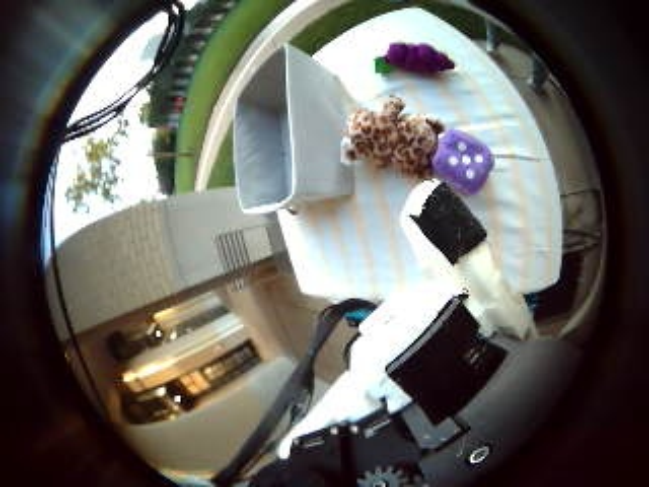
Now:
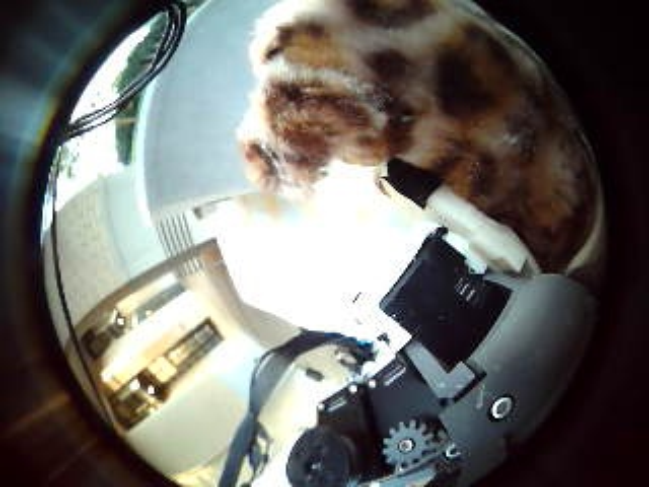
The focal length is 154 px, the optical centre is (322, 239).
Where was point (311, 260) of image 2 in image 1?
[358, 242]
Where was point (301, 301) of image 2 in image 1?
[351, 278]
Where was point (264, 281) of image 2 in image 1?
[324, 267]
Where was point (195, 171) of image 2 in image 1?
[313, 183]
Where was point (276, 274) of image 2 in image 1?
[334, 259]
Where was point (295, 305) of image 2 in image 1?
[347, 283]
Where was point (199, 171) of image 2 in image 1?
[315, 183]
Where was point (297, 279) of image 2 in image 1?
[349, 259]
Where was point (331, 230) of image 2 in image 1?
[369, 219]
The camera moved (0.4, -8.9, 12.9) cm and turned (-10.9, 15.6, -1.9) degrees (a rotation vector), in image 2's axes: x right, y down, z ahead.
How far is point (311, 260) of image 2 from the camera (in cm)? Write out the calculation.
Same point in image 1: (358, 242)
Lens distortion: small
Without the rotation = (358, 242) rotated by (10.9, -15.6, 1.9) degrees = (316, 213)
Shift in y = 213 − 260 = -47 px
Pixels from centre = 213 − 239 = -26 px
Depth = (focal length × move down − pixels from centre × move ahead) / shift = (154 × (-8.9) − (-26) × 12.9) / (-47) = (-1370.6 − (-335.4)) / (-47) = -1035.2 / (-47) = 22.0 cm
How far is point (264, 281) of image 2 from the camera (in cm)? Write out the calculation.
Same point in image 1: (324, 267)
Lens distortion: small
Without the rotation = (324, 267) rotated by (10.9, -15.6, 1.9) degrees = (281, 237)
Shift in y = 237 − 281 = -44 px
Pixels from centre = 237 − 239 = -2 px
Depth = (focal length × move down − pixels from centre × move ahead) / shift = (154 × (-8.9) − (-2) × 12.9) / (-44) = (-1370.6 − (-25.8)) / (-44) = -1344.8 / (-44) = 30.6 cm
